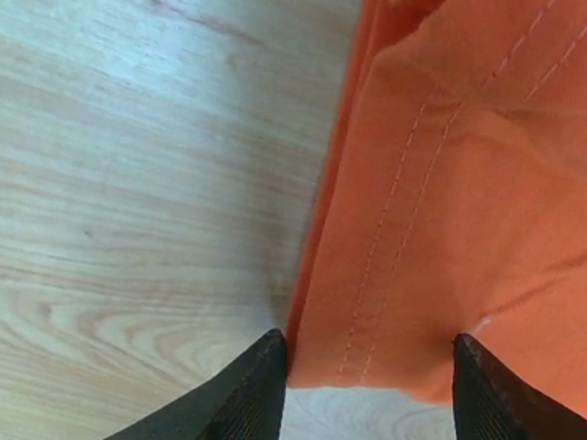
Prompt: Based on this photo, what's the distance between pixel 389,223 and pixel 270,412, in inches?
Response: 1.9 in

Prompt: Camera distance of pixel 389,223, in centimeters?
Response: 13.3 cm

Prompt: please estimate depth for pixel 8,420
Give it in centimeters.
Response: 17.9 cm

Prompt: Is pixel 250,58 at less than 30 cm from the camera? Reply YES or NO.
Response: YES

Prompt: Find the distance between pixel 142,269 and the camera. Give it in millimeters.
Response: 147 mm

